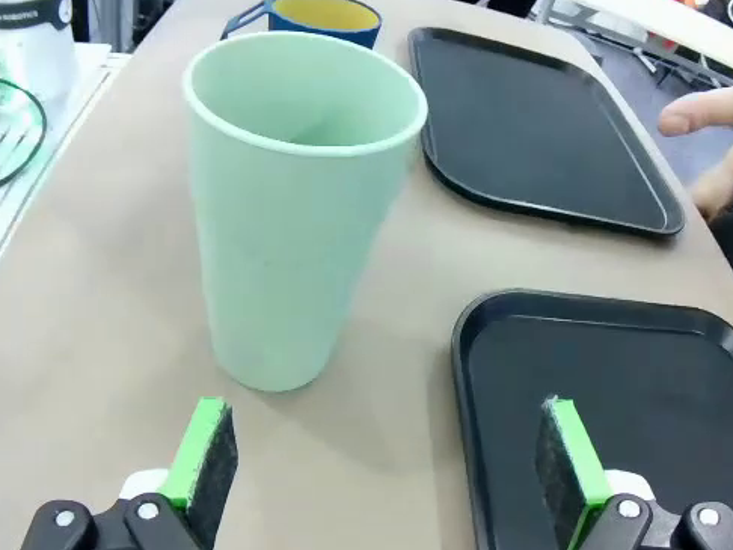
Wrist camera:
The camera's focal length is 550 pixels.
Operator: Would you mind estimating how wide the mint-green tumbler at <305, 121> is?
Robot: Roughly 7.3 cm
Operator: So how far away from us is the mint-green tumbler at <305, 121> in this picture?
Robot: Roughly 24.0 cm
